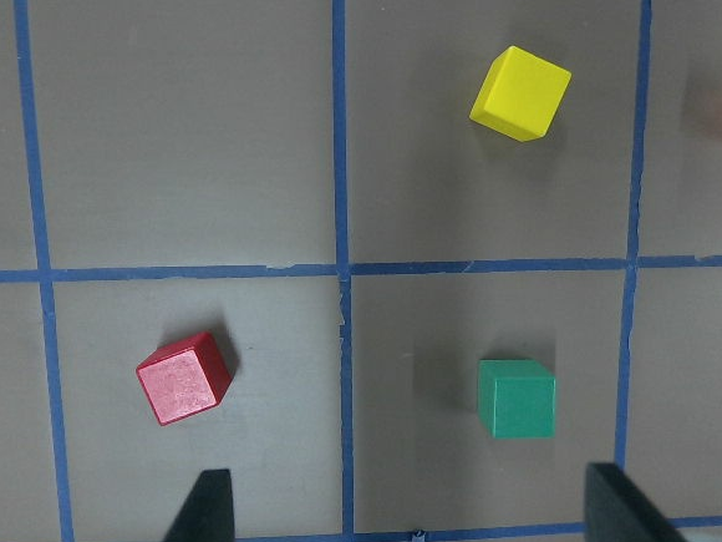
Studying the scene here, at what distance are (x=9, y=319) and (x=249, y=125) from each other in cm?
23.5

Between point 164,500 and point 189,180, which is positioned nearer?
point 189,180

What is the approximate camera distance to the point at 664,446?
0.477 metres

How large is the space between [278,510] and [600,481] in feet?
1.295

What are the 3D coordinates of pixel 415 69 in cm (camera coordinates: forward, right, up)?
(40.4, 3.8, 14.2)

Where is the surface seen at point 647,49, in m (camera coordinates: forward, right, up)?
(0.405, 0.203, 0.157)

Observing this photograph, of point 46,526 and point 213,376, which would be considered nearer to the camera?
point 213,376

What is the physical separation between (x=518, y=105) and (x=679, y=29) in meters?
0.140

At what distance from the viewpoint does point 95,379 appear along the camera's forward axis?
17.68 inches

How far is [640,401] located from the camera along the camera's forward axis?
467mm

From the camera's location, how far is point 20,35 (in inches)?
15.39

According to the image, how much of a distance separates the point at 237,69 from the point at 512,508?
16.20 inches

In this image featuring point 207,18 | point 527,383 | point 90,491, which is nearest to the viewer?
point 207,18

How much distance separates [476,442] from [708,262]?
0.230m

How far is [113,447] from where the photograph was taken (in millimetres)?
463

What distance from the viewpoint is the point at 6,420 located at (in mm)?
454

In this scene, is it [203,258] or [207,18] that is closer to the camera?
[207,18]

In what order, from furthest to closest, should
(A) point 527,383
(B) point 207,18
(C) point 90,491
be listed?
(C) point 90,491, (A) point 527,383, (B) point 207,18

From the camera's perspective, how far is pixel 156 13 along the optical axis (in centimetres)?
39.1

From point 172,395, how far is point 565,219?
313 mm

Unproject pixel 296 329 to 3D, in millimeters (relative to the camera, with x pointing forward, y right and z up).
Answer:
(445, -50, -45)

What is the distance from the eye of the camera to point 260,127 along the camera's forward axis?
410 mm

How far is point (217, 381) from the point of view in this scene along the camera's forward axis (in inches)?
16.59
